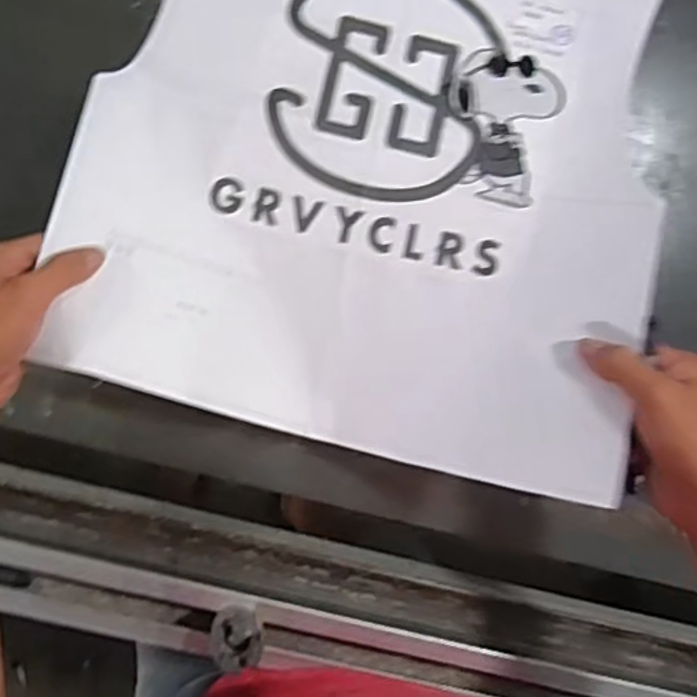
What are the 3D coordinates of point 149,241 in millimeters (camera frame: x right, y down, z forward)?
(-143, -77, 539)

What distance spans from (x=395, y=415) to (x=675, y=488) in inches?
7.28

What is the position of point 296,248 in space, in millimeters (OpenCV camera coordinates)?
(-40, -77, 581)

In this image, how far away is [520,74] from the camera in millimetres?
592

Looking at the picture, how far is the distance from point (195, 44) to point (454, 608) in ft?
1.617

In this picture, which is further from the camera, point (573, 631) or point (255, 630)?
point (573, 631)

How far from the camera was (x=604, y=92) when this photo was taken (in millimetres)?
595

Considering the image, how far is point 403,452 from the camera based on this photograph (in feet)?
1.866

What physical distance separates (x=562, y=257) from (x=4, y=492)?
0.451 m

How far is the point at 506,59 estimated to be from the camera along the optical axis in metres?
0.594

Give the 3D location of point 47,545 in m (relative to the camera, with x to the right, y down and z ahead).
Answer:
(-0.225, 0.145, 0.583)

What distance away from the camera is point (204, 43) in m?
0.562

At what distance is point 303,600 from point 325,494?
81mm

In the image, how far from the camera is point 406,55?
0.584 m

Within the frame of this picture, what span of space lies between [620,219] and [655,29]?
0.561 ft

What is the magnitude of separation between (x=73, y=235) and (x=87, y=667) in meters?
1.121

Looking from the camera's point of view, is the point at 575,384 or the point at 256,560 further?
the point at 256,560

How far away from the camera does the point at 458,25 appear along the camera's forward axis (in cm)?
58.6

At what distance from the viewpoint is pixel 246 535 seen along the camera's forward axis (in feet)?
2.048

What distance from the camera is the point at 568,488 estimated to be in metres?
0.521

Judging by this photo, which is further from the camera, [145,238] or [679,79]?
[679,79]
